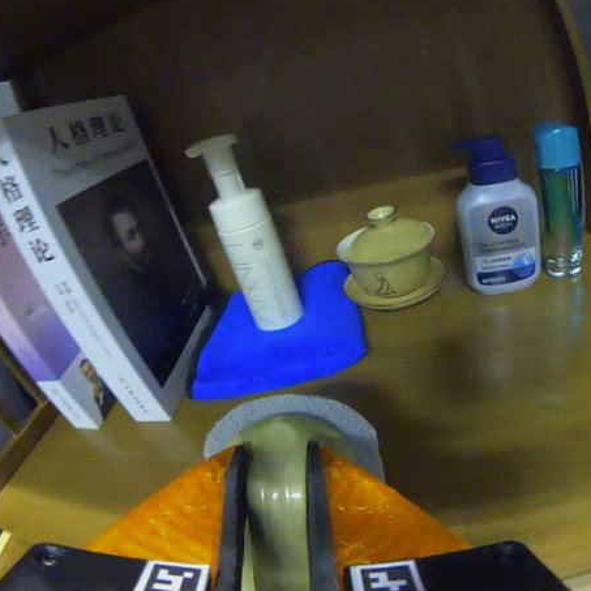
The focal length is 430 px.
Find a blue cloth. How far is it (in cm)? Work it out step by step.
Location: (253, 359)
Opposite edges: (200, 357), (358, 309)
Apparent size = sqrt((358 - 200)^2 + (357 - 309)^2) = 165 px
Physical size: about 12.7 cm
Depth = focal length * physical size / apparent size = 430 * 12.7 / 165 = 33.1 cm
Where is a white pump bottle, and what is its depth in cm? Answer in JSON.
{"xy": [242, 215], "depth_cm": 30.6}
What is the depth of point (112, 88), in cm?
36.3
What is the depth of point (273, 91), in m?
0.351
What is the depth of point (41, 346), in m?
0.270
